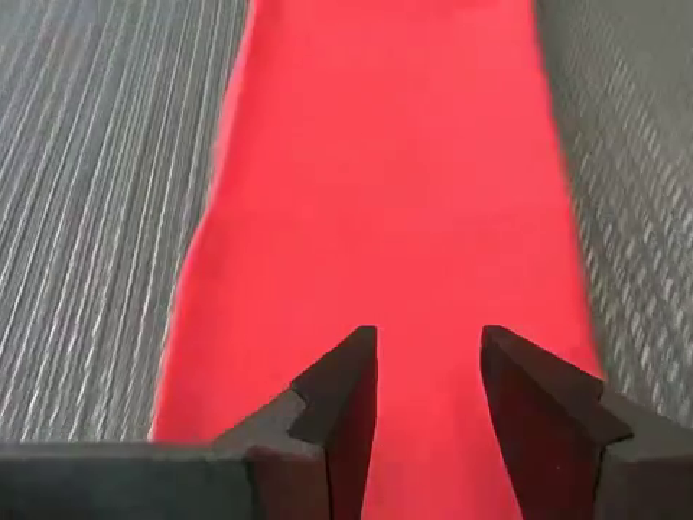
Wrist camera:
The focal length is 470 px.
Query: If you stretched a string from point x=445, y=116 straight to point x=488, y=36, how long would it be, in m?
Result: Measured in 3D, the distance from point x=445, y=116 to point x=488, y=36 is 0.050 metres.
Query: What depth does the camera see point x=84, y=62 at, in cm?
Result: Seen from the camera, point x=84, y=62 lies at a depth of 20.9 centimetres.
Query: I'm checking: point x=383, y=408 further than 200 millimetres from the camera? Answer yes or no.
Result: no
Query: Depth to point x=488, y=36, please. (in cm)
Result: The distance from the camera to point x=488, y=36 is 19.1 centimetres.
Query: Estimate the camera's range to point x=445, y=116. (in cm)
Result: In camera coordinates, point x=445, y=116 has a depth of 17.1 centimetres.
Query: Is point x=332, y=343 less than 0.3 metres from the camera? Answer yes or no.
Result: yes
